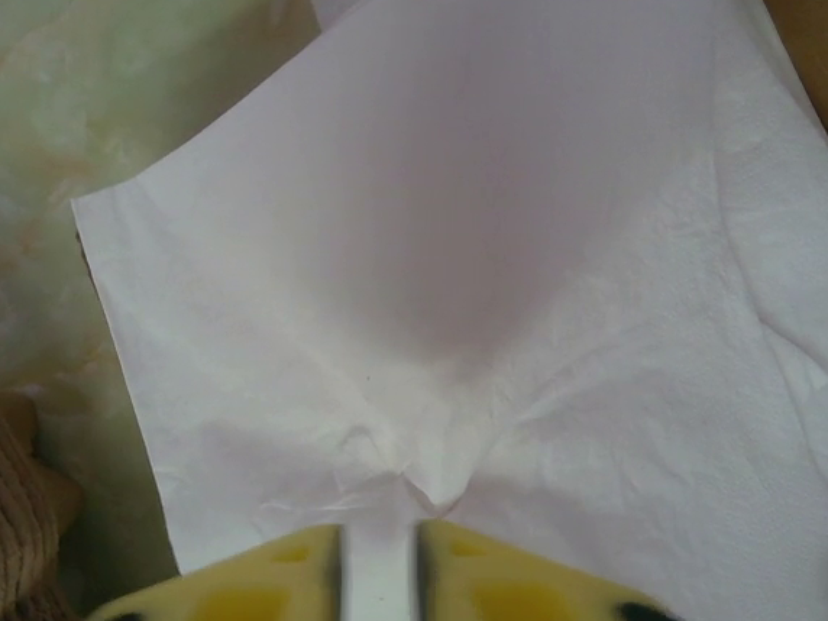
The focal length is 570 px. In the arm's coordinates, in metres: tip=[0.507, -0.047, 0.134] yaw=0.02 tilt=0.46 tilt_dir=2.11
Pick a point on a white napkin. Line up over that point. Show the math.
White napkin: at (459, 275)
Spot straight below the gripper: (439, 438)
Error right in the image ≈ 0.006 m
Error up in the image ≈ 0.049 m
Image right, in the arm's axes = (cos(yaw), sin(yaw)) = (cos(0.02), sin(0.02)) = (1.000, 0.020)
Image up, in the arm's axes = (-sin(yaw), cos(yaw)) = (-0.020, 1.000)
Move = error right * image right + error up * image up = 0.006 * (1.000, 0.020) + 0.049 * (-0.020, 1.000) = (0.005, 0.049) m
Target = tip + move = (0.507, -0.047) + (0.005, 0.049) = (0.512, 0.002) m
Length of the move = sqrt(0.005^2 + 0.049^2) = 0.049 m
Lined up before moving (within 0.02 m)? 0.049 >= 0.02, so no
